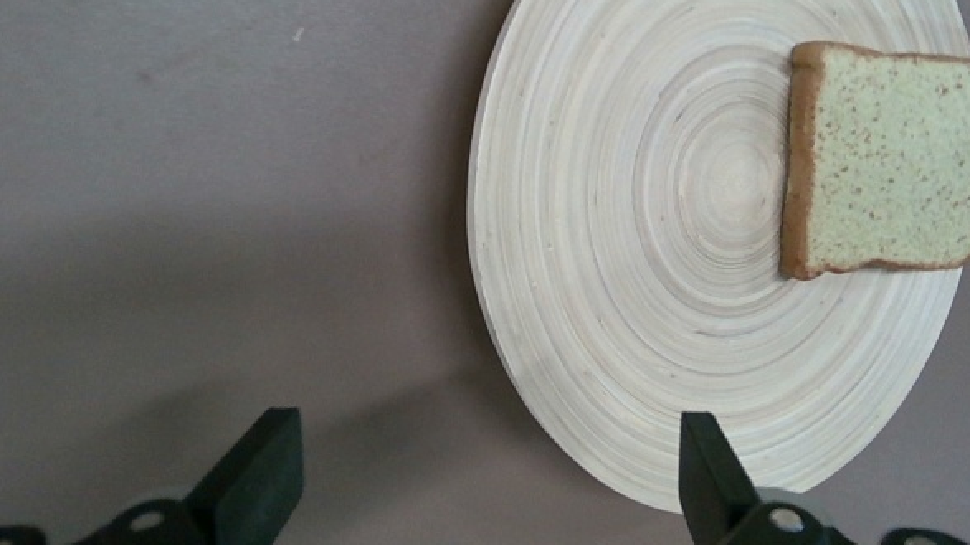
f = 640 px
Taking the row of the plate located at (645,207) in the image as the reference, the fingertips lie below it.
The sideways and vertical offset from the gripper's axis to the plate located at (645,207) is 6 centimetres right and 4 centimetres up.
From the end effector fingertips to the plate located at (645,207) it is 14 centimetres.
